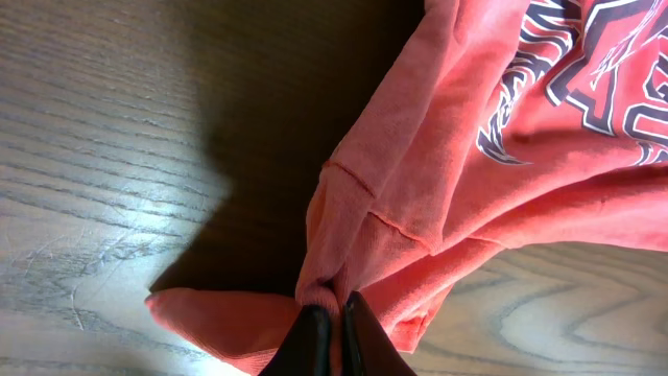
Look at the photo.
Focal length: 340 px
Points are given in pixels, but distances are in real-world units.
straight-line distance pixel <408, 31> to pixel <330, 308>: 16cm.
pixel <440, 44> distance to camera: 17cm.
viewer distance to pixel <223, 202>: 18cm.
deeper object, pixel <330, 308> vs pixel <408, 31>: Pixel <408, 31>.
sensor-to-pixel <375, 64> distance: 18cm.
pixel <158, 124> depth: 16cm.
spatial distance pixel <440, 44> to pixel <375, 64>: 4cm.
